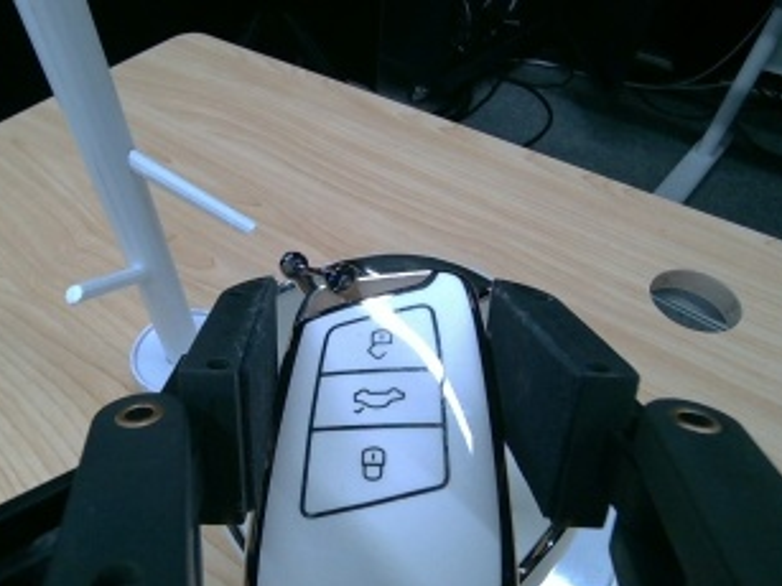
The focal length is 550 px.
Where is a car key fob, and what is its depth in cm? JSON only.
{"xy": [380, 528], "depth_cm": 8.2}
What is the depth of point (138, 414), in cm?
7.3
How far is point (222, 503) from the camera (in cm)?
7.9
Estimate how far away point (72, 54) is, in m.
0.173
